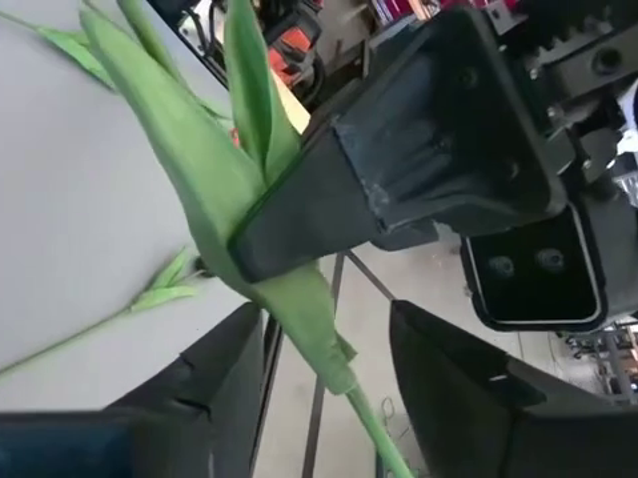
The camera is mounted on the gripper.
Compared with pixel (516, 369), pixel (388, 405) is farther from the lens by 94 inches.
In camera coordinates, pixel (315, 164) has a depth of 4 inches.
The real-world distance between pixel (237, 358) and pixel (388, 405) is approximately 102 inches.
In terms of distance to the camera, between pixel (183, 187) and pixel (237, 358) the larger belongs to pixel (183, 187).
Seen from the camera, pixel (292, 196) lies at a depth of 4 inches.
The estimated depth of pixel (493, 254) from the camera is 7 inches.
